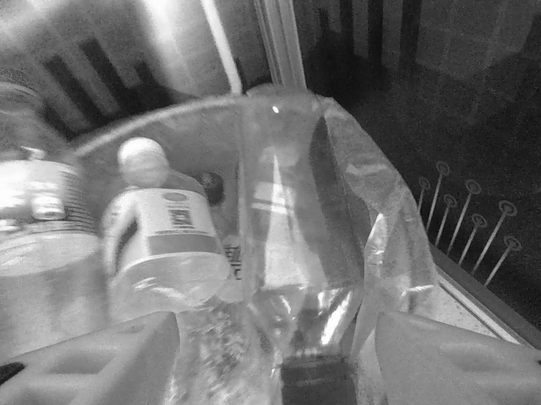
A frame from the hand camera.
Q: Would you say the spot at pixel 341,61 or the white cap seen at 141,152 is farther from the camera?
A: The spot at pixel 341,61 is the more distant one.
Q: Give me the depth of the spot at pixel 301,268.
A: Depth: 14.5 centimetres.
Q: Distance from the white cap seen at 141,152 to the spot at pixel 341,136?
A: Estimated: 14.0 centimetres.
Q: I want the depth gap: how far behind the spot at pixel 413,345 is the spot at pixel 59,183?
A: 11.5 centimetres farther.
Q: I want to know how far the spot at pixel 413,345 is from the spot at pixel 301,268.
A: My estimate is 7.6 centimetres.
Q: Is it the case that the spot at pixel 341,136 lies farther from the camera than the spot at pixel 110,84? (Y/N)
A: N
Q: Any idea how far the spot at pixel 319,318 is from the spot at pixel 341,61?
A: Roughly 35.5 centimetres.
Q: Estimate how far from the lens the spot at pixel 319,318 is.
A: It's 13.9 centimetres away.
